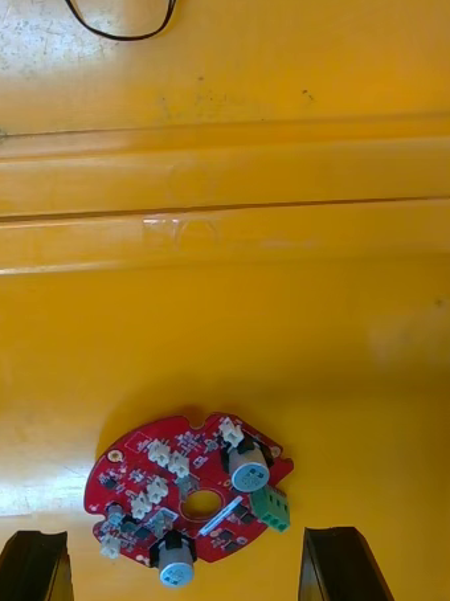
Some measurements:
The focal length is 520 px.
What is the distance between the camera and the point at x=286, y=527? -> Roughly 23.2 centimetres.
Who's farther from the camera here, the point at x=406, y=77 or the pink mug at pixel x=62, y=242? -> I don't see the pink mug anywhere in the frame.
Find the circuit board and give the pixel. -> x=188, y=497
